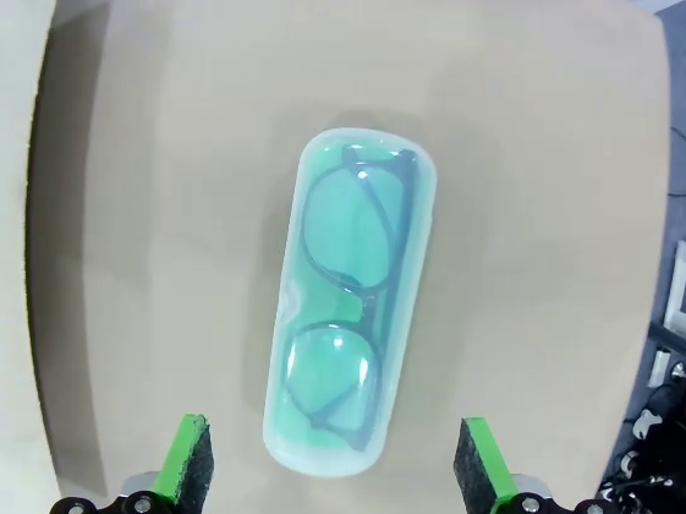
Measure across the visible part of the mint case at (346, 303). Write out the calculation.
Real span ~ 7.1 cm
Edges: (279, 293), (413, 313)
Span in pixels = sqrt((413 - 279)**2 + (313 - 293)**2) = 135 px
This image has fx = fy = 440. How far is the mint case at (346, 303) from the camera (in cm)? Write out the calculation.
Depth = focal length * real span / span in pixels = 440 * 7.1 / 135 = 23.1 cm
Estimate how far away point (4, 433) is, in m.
0.183
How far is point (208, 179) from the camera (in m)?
0.216
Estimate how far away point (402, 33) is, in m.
0.204
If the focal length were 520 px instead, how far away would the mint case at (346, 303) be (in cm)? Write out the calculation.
Depth = focal length * real span / span in pixels = 520 * 7.1 / 135 = 27.3 cm
